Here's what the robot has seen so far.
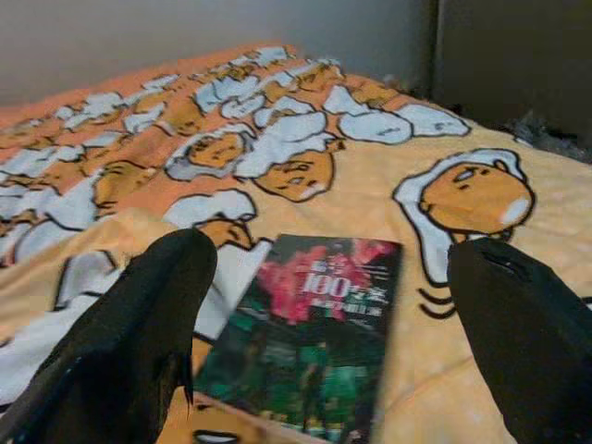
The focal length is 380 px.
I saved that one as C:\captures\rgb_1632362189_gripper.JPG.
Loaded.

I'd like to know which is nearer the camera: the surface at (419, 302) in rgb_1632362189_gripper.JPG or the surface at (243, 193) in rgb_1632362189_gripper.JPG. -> surface at (419, 302) in rgb_1632362189_gripper.JPG
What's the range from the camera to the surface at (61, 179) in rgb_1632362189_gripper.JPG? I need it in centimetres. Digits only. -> 65.9
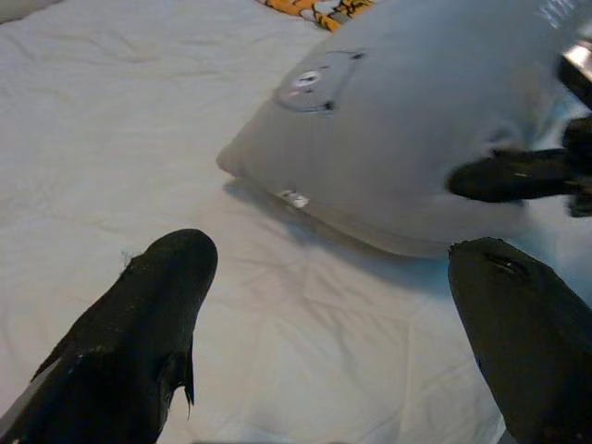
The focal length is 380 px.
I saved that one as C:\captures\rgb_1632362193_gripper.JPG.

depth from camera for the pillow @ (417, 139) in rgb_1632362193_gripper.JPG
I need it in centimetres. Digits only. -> 26.9
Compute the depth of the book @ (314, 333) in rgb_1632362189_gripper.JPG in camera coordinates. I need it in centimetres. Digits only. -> 31.2
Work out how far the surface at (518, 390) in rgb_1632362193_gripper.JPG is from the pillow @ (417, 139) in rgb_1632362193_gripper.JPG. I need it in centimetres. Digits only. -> 22.3
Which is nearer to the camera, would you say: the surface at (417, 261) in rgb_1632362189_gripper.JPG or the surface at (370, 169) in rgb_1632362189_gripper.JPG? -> surface at (417, 261) in rgb_1632362189_gripper.JPG
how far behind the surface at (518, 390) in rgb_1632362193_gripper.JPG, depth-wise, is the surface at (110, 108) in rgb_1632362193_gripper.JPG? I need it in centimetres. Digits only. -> 49.1
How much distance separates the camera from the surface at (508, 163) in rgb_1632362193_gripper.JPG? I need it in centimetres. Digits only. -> 23.2
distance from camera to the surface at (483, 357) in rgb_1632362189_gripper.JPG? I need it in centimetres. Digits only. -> 8.5
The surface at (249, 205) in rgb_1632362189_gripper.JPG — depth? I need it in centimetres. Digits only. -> 48.1
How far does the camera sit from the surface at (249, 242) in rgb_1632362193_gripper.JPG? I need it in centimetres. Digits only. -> 37.3
